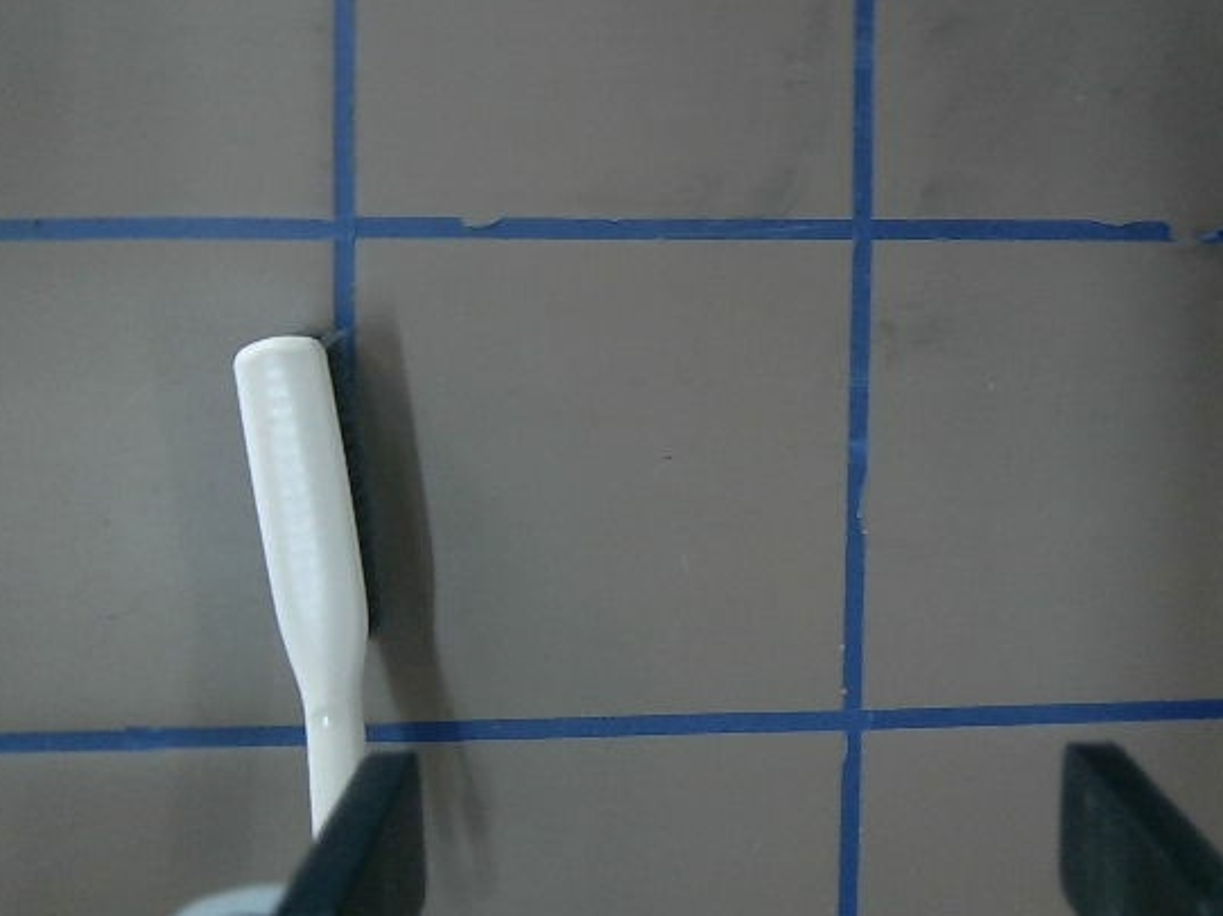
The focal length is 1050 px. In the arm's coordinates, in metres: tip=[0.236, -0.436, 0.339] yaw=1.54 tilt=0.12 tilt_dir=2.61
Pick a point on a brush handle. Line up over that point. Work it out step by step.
Brush handle: pixel (283, 381)
Spot straight below the gripper: (645, 521)
Gap right in the picture ≈ -0.152 m
Gap up in the picture ≈ 0.068 m
Picture right, in the arm's axes = (cos(yaw), sin(yaw)) = (cos(1.54), sin(1.54)) = (0.031, 1.000)
Picture up, in the arm's axes = (-sin(yaw), cos(yaw)) = (-1.000, 0.031)
Move = gap right × picture right + gap up × picture up = -0.152 × (0.031, 1.000) + 0.068 × (-1.000, 0.031) = (-0.073, -0.150) m
Goal = tip + move = (0.236, -0.436) + (-0.073, -0.150) = (0.163, -0.586) m
Distance to move = √((-0.073)² + (-0.150)²) = 0.167 m
Lined up already (within 0.02 m)? 0.167 ≥ 0.02, so no
